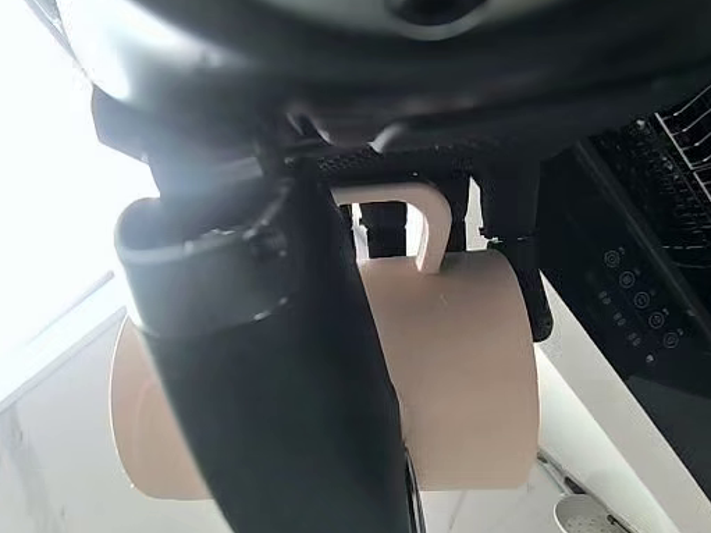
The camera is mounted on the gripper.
Tell me the depth offset from point (245, 426) to point (130, 361). Tell me briefly.
Answer:
59mm.
How big is the depth gap between point (656, 138) and point (486, 440)? Tell me briefly.
Answer:
About 252mm.
From the camera's point of view, which is nearer: point (419, 518) or point (640, 329)? Tell me briefly.
Answer:
Point (419, 518) is in front.
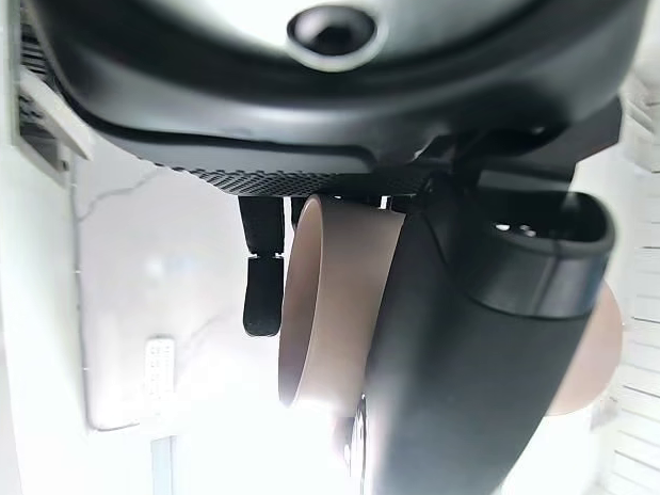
Tell me the depth offset from point (496, 447) to point (335, 307). Tell me briefly.
Answer:
24mm.
How big is the depth gap between point (582, 370) and point (406, 333)? Tell me briefly.
Answer:
About 28mm.
From the camera's point of view, which is nearer: point (3, 92) or point (483, 412)? Tell me briefly.
Answer:
Point (483, 412) is in front.
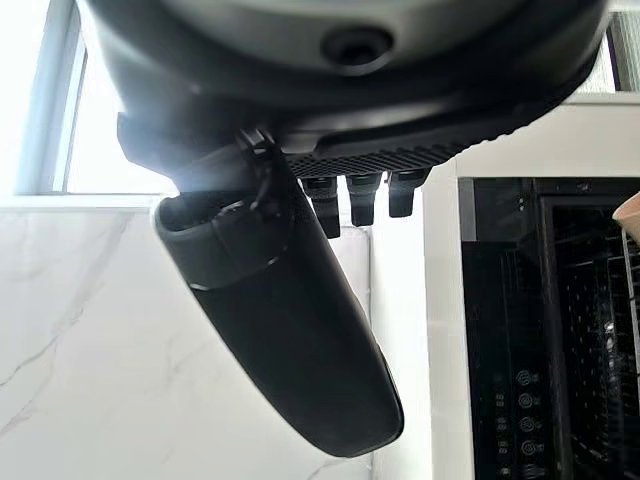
Tell me the depth offset from point (210, 226) to point (20, 256). Tell me briefly.
Answer:
511mm.
How big is the depth gap between point (45, 230) and point (267, 249)? Tell me briefly.
Answer:
About 514mm.
From the camera's point of view, which is nearer: point (234, 307) or point (55, 432)? Tell me briefly.
Answer:
Point (234, 307) is in front.
